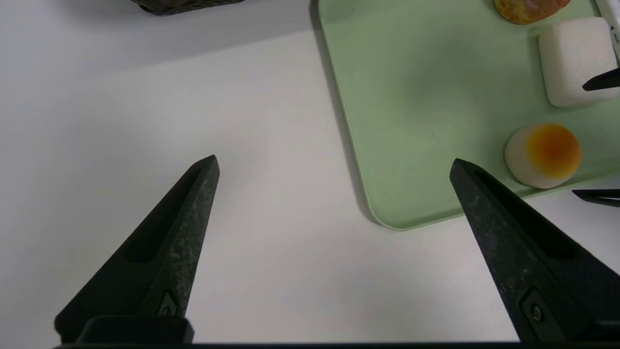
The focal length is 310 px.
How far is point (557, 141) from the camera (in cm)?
29.7
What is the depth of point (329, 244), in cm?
31.3
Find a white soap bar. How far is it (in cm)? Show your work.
Position in the image: (578, 57)
Edges: (572, 20), (585, 103)
Apparent size = sqrt((585 - 572)**2 + (103 - 20)**2) = 84 px
True size ~ 8.6 cm
Distance = focal length * true size / apparent size = 310 * 8.6 / 84 = 31.7 cm
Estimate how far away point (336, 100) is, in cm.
32.5
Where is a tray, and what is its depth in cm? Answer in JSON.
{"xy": [438, 73], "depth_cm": 33.0}
